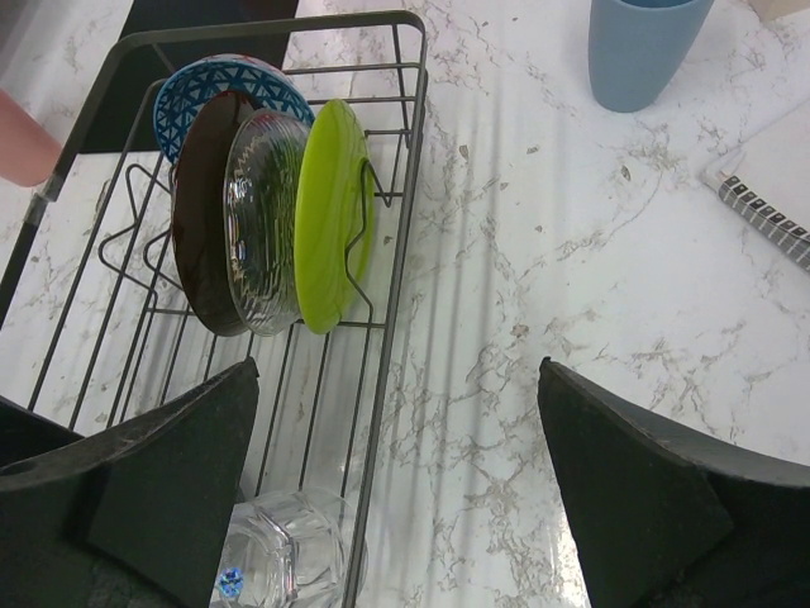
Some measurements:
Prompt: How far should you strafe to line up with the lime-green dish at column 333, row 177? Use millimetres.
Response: Left: 35 millimetres.

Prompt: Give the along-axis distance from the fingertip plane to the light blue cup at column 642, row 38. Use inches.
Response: 10.2 inches.

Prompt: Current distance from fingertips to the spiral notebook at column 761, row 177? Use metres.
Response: 0.340 metres.

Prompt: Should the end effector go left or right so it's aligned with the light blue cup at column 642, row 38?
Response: Right.

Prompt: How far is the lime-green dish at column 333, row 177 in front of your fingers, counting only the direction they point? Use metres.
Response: 0.149 metres.

